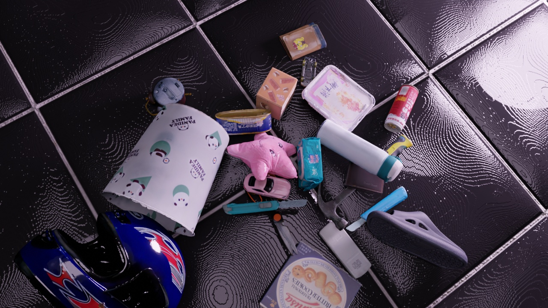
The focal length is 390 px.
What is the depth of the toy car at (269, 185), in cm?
99.3
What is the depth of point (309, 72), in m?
1.105
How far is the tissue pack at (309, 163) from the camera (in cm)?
101.6
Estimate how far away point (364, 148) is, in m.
0.961
